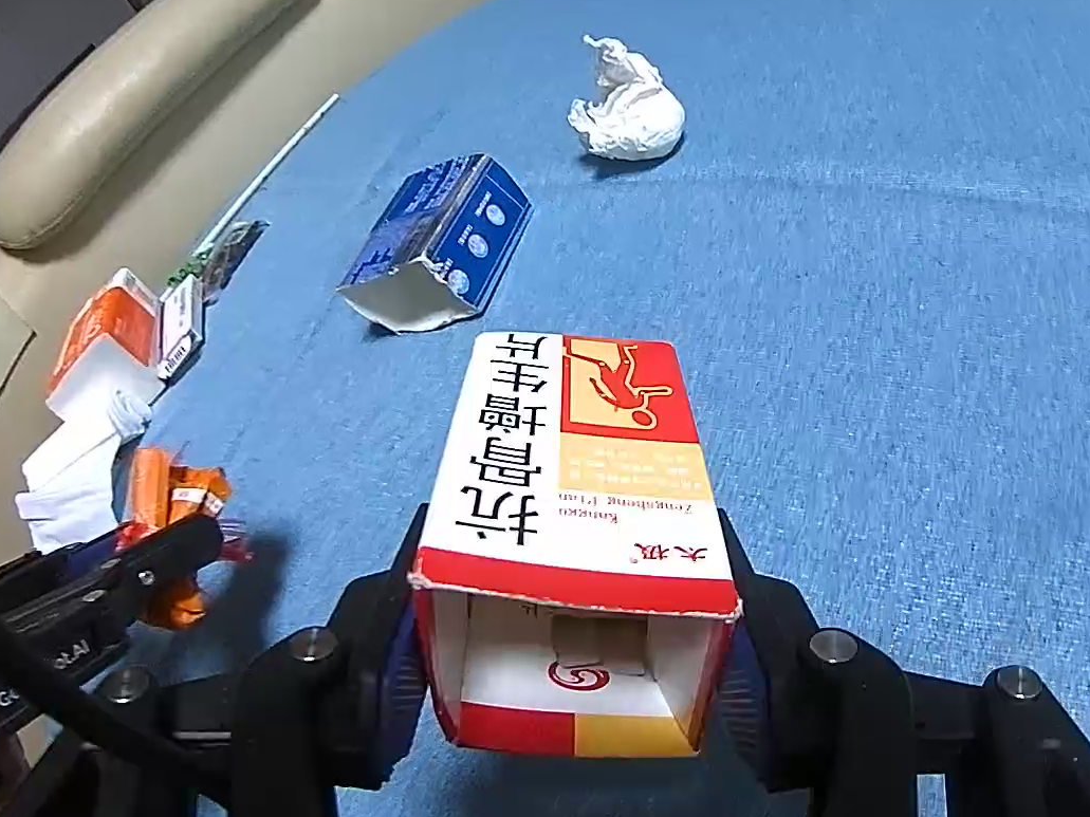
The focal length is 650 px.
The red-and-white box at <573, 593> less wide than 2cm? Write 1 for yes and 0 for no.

0

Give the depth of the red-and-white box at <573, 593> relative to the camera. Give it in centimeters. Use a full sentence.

The range from the camera to the red-and-white box at <573, 593> is 7.8cm.

